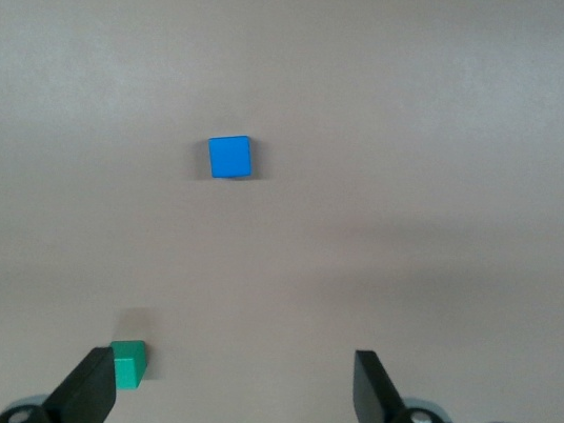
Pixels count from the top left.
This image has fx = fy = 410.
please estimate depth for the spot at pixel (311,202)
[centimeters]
58.0 cm

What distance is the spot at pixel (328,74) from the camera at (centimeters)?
54.6 cm

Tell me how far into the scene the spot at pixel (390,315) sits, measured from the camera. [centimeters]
62.2 cm

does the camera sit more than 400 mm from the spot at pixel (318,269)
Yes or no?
yes

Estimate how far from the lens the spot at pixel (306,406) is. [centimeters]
64.6 cm

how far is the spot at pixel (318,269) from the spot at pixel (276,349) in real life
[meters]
0.142 m

